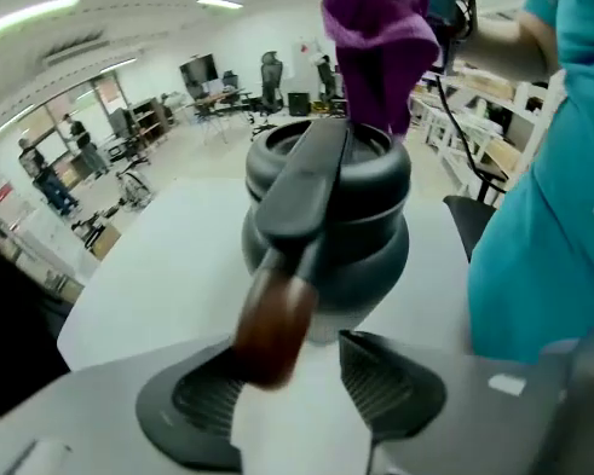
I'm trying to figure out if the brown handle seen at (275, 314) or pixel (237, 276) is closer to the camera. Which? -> the brown handle seen at (275, 314)
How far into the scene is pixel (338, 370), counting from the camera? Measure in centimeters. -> about 18.5 cm
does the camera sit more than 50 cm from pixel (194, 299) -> no
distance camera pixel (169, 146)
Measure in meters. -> about 3.039 m
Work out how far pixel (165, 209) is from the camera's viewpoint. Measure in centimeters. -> about 41.6 cm
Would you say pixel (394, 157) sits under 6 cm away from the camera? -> no
